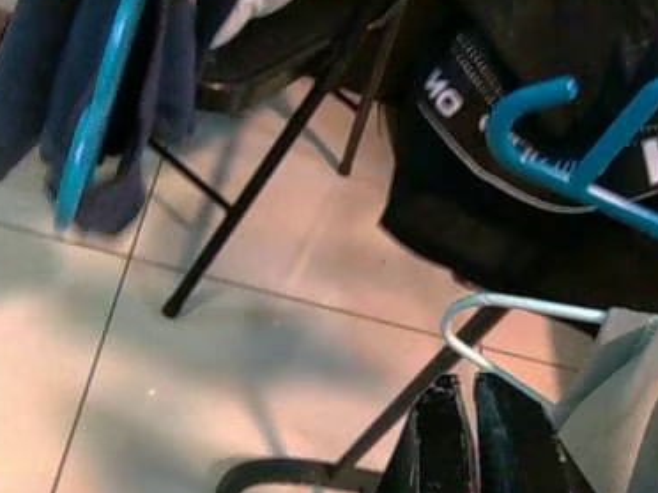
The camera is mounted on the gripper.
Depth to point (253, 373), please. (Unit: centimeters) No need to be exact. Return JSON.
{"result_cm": 91}

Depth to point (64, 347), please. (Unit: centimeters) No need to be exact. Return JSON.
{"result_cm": 87}

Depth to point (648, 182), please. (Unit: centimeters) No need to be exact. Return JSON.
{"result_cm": 28}

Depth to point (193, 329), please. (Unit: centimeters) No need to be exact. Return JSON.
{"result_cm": 93}

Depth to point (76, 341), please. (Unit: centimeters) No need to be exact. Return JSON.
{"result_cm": 88}

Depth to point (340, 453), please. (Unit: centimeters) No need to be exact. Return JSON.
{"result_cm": 88}

